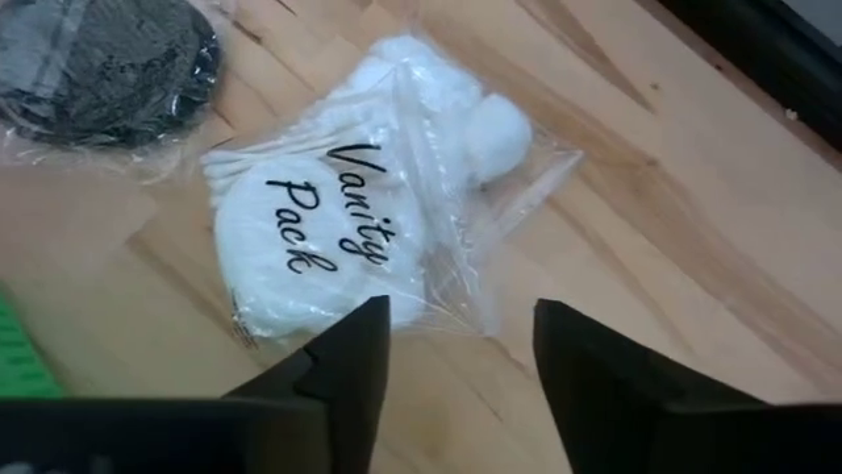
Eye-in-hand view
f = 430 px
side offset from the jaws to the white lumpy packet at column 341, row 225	3.8 cm to the left.
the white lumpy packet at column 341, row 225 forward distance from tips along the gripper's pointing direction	4.4 cm.
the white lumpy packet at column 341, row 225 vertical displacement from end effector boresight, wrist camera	0.8 cm up.
